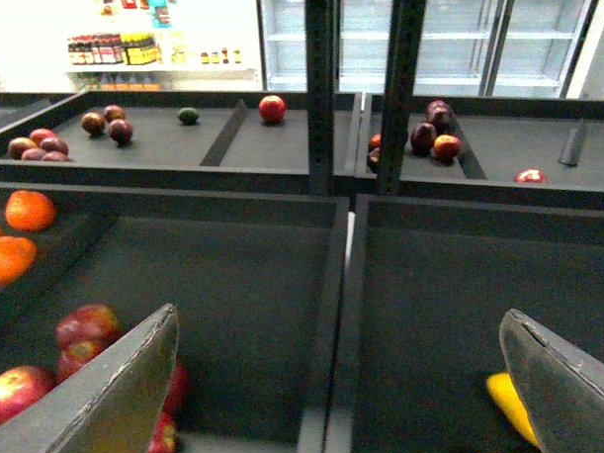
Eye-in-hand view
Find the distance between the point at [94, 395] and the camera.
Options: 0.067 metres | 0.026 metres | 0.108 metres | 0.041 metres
0.067 metres
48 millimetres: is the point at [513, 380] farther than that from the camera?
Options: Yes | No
Yes
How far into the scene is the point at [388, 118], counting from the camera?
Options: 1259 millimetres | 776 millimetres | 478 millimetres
776 millimetres
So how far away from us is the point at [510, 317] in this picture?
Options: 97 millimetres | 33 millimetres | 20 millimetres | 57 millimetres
97 millimetres
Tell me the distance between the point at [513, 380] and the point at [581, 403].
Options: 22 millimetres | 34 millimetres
22 millimetres
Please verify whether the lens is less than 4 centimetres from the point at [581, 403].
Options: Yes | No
No
